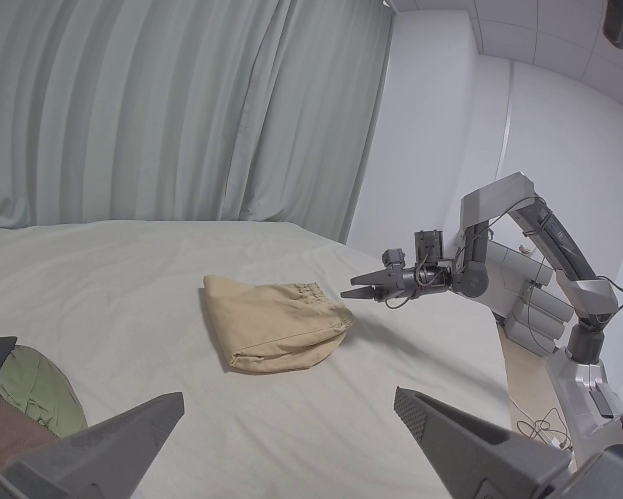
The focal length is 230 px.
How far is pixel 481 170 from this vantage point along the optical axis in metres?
2.10

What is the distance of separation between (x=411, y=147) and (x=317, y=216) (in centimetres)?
117.0

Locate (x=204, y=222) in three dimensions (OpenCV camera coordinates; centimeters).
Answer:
(-58.4, -16.2, 116.5)

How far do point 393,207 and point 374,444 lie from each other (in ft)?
7.33

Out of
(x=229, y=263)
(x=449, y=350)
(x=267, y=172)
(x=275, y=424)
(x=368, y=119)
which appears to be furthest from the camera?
(x=368, y=119)

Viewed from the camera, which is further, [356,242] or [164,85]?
[356,242]

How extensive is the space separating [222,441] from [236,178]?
1317 mm

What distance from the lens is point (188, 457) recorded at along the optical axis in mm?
146

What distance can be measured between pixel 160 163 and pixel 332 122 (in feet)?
4.33

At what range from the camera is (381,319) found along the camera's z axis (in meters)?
0.56

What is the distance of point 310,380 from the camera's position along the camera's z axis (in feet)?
1.01

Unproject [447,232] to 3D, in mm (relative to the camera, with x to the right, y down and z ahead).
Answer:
(1400, -207, 2194)

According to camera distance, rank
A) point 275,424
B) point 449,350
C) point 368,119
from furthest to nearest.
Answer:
1. point 368,119
2. point 449,350
3. point 275,424

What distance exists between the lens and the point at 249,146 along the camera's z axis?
1249mm

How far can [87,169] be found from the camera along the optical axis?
2.206 feet

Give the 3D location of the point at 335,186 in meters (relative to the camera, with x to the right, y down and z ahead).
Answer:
(0.220, -0.559, 2.008)

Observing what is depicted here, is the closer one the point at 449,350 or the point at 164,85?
the point at 449,350

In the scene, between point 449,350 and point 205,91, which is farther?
point 205,91

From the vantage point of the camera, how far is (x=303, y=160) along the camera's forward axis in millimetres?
1616

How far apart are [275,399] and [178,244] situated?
675 millimetres

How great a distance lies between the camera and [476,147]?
80.52 inches

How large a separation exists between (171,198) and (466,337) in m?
1.38

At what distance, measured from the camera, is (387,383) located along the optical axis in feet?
1.12
